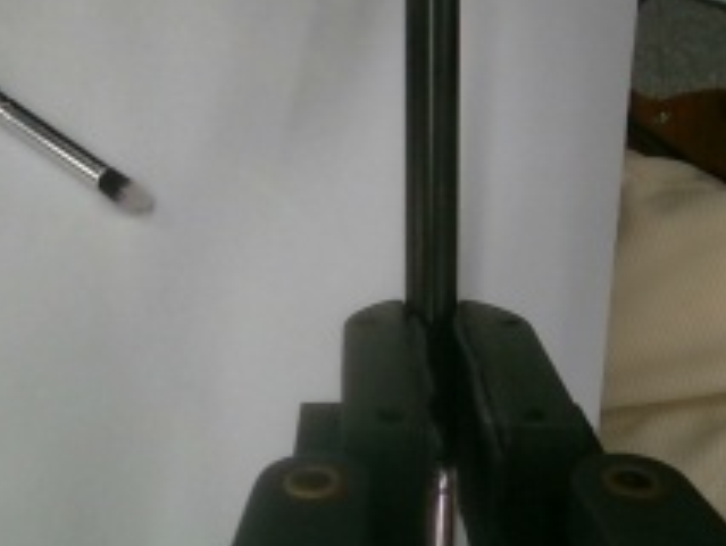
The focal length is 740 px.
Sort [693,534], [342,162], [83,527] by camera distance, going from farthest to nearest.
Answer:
[342,162]
[83,527]
[693,534]

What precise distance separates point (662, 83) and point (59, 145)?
114.1 cm

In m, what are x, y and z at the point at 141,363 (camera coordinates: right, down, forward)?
(-0.056, 0.023, 0.185)

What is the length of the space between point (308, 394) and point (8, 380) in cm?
7.3

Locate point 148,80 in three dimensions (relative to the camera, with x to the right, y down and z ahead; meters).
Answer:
(-0.063, -0.056, 0.220)

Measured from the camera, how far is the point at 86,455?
17.4 cm

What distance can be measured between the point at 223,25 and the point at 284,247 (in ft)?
0.253

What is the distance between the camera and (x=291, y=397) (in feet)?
0.612

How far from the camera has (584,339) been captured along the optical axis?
0.671 feet

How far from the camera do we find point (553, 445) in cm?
7.1

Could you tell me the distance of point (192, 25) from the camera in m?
0.230

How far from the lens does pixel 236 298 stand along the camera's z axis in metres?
0.195

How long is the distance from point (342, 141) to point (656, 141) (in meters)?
0.250

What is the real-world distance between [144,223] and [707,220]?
0.226 m

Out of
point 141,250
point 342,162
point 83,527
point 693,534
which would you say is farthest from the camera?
point 342,162

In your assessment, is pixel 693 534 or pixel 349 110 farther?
pixel 349 110

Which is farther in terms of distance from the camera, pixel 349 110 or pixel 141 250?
pixel 349 110

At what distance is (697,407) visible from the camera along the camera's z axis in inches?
11.39

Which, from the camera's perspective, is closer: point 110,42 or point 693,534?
point 693,534

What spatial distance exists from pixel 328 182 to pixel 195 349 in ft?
0.202

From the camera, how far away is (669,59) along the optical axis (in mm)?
1192

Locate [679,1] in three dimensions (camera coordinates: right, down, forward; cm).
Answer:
(52.4, -44.7, 124.8)

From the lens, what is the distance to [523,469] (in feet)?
0.231
